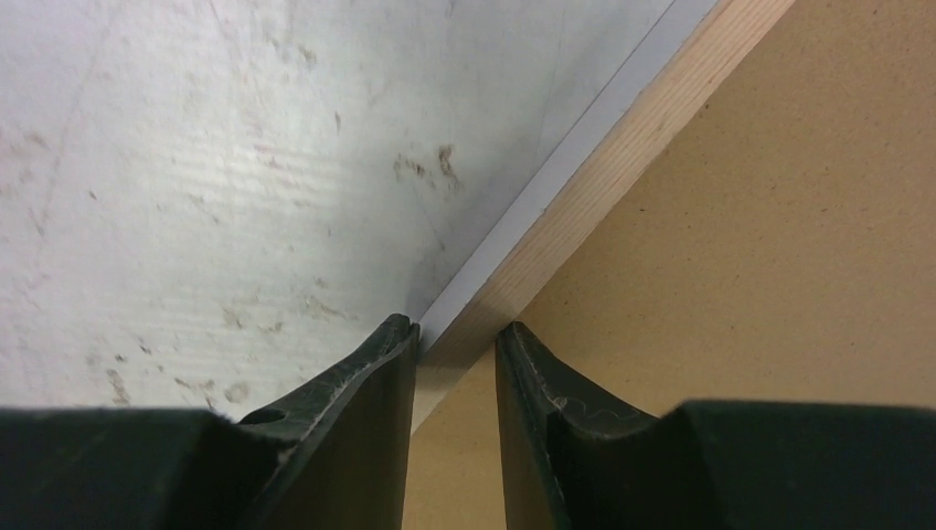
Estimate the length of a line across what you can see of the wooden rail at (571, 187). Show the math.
Actual size: about 2.3 cm
Edge pixels: (544, 163), (604, 216)
Size in the image = sqrt((604 - 544)^2 + (216 - 163)^2) = 80 px
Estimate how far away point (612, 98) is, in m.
0.122
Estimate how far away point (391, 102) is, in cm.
12.6
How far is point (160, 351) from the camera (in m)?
0.156
